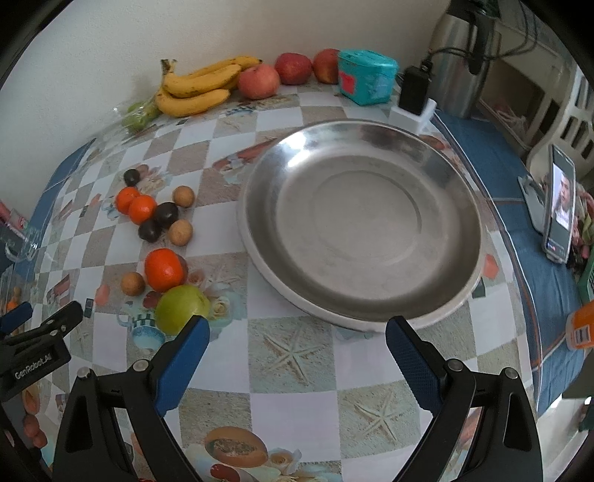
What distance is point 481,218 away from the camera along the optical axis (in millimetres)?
163

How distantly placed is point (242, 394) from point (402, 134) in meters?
0.311

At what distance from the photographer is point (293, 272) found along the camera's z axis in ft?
0.610

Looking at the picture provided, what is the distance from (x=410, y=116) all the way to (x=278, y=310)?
30.5 cm

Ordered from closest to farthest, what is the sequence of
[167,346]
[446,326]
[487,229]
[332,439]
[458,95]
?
[167,346]
[332,439]
[446,326]
[487,229]
[458,95]

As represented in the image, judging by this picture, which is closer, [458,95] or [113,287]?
[113,287]

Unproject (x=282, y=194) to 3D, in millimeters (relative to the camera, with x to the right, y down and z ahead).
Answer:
(-13, -62, 226)

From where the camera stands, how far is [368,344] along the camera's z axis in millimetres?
163

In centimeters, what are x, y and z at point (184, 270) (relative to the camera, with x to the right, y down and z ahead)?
(-10.4, 1.4, 19.6)

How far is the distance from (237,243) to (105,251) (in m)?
0.197

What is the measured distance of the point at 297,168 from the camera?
0.783 feet

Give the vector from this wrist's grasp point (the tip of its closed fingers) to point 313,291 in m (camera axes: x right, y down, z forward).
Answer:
(0.012, -0.009, 0.045)

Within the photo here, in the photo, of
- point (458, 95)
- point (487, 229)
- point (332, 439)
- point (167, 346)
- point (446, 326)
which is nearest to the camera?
point (167, 346)

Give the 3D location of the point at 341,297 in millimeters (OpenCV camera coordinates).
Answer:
(37, 34, 178)

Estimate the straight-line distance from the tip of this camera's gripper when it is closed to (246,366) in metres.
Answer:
0.073

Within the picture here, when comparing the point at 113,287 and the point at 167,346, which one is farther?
the point at 113,287

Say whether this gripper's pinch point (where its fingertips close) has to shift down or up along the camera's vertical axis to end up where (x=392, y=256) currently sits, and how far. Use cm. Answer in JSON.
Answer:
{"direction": "up", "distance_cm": 3.6}

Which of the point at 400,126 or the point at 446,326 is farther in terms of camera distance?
the point at 400,126

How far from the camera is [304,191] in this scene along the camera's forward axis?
0.228m

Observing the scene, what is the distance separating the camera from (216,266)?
0.202m

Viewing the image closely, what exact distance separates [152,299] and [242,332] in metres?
0.102

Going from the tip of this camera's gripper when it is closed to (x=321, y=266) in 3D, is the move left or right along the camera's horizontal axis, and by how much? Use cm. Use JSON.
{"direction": "right", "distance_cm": 2.1}

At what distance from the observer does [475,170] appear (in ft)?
0.765

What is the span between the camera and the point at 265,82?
296mm

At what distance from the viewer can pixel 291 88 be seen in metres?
0.349

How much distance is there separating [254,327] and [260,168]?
0.483ft

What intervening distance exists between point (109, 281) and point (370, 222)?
11.89 inches
